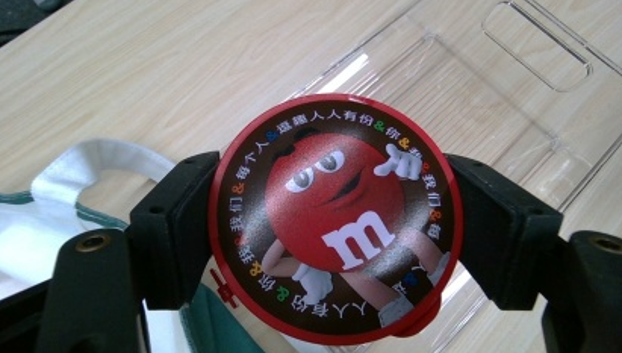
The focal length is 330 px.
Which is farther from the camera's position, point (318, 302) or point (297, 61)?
point (297, 61)

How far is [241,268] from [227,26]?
0.297m

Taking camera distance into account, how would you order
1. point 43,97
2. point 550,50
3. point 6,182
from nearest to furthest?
point 6,182, point 43,97, point 550,50

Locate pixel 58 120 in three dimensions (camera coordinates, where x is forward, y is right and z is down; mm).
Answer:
(281, -219, -49)

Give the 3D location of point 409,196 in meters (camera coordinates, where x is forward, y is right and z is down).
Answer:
(0.074, 0.022, 0.004)

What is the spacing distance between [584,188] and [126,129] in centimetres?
39.1

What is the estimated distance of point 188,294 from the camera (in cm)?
7.3

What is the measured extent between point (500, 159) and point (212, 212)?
10.80 inches

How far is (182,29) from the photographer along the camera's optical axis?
1.012ft

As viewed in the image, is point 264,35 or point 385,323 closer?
point 385,323

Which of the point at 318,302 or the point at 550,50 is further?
the point at 550,50

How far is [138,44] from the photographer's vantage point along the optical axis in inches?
11.94

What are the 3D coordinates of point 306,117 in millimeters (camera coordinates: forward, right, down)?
(76, -1, -14)

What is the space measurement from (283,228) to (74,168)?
16.8cm

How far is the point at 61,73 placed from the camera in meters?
0.294

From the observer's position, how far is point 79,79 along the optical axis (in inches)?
11.52

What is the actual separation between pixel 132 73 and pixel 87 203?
4.78 inches

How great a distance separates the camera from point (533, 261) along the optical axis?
0.229 ft

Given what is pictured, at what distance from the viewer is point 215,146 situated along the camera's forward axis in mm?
277

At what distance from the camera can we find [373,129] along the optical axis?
0.251 feet

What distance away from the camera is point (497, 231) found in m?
0.073

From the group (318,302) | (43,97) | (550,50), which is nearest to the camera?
(318,302)

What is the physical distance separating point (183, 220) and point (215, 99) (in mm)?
239
